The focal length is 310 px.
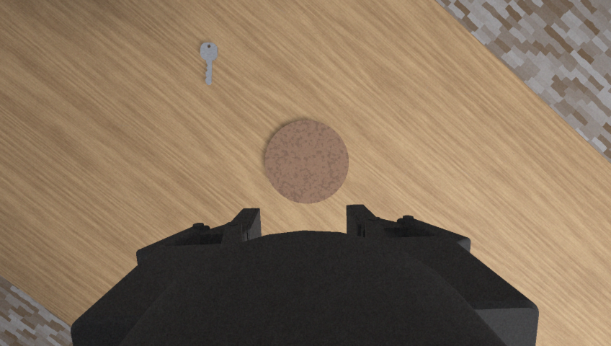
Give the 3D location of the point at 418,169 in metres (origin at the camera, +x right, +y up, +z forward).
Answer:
(0.141, 0.005, 0.380)

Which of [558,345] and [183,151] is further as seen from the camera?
[558,345]

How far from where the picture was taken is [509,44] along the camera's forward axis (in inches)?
39.36

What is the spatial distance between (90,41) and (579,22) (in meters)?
1.338

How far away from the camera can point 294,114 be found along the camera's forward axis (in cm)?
37.4

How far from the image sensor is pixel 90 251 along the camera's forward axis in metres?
0.411

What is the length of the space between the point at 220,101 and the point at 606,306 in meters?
0.565

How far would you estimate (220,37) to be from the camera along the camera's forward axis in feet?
1.187

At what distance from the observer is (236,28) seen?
1.179 ft

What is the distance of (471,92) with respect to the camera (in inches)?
14.30

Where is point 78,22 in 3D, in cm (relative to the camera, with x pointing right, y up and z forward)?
(-27.1, 17.9, 36.4)

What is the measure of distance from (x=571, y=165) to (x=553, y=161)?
23mm

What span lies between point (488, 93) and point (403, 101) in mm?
99

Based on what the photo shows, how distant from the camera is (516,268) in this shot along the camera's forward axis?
1.301 ft

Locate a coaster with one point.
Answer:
(306, 161)

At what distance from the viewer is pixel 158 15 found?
0.360 metres

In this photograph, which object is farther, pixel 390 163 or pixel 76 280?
pixel 76 280

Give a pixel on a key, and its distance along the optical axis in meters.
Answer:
(209, 58), 0.363 meters
